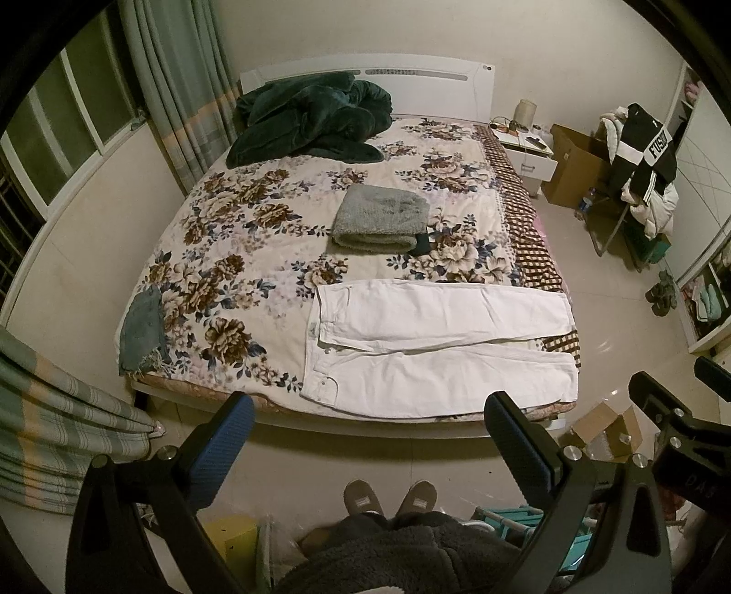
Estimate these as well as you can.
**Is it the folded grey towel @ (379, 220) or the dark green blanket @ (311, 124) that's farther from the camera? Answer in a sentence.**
Of the folded grey towel @ (379, 220) and the dark green blanket @ (311, 124), the one sitting further away is the dark green blanket.

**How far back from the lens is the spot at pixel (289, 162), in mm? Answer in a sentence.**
From the lens, the spot at pixel (289, 162) is about 1244mm away.

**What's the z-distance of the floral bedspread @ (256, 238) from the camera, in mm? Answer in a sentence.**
The range from the camera to the floral bedspread @ (256, 238) is 984mm.

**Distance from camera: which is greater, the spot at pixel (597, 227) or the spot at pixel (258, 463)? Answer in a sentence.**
As for the spot at pixel (597, 227) and the spot at pixel (258, 463), the farther away is the spot at pixel (597, 227).

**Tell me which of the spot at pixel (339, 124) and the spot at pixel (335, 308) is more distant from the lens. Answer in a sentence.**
Of the spot at pixel (339, 124) and the spot at pixel (335, 308), the more remote from the camera is the spot at pixel (339, 124).

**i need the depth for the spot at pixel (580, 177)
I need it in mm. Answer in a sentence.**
The distance between the camera and the spot at pixel (580, 177) comes out to 1448mm.

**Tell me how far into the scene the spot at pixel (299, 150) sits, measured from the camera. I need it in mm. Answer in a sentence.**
The spot at pixel (299, 150) is at a depth of 1270mm.

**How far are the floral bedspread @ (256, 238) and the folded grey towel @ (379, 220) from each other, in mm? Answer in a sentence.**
The Euclidean distance from the floral bedspread @ (256, 238) to the folded grey towel @ (379, 220) measures 483mm.

